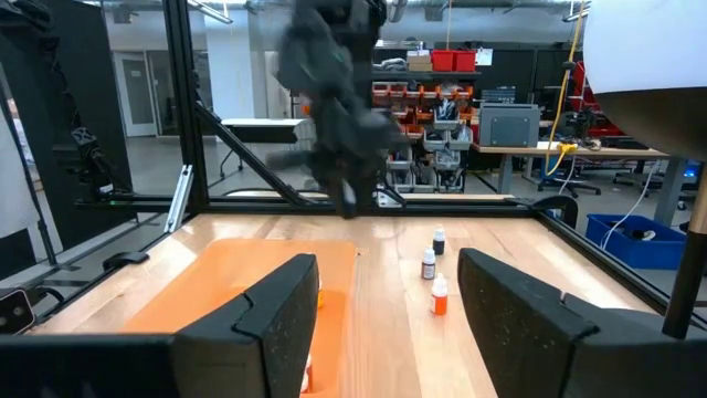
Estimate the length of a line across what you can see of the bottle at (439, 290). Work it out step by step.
True size ≈ 5.0 cm
Edge pixels: (438, 314), (441, 273)
Apparent size = √((441 - 438)² + (314 - 273)²) = 41 px
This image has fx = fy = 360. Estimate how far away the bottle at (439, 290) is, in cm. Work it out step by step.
Distance from the camera = focal length × true size / apparent size = 360 × 5.0 / 41 = 43.9 cm
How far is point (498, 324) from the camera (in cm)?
8.2
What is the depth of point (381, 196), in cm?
79.7
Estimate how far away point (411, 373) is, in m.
0.33
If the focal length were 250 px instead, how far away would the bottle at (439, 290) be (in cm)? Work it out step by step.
Distance from the camera = focal length × true size / apparent size = 250 × 5.0 / 41 = 30.5 cm
